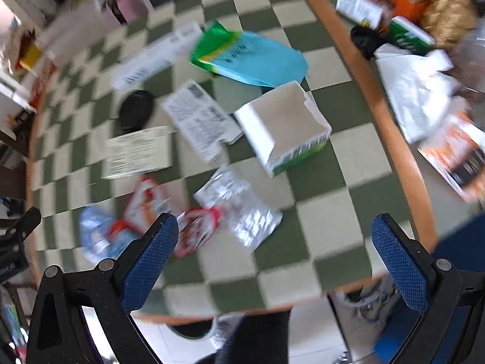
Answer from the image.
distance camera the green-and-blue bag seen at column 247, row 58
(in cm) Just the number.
33.1

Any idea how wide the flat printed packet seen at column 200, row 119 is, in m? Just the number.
0.073

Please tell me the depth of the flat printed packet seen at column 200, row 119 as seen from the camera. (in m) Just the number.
0.342

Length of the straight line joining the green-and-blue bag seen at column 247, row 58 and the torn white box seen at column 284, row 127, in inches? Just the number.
6.0

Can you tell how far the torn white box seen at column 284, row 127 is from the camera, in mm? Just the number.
247

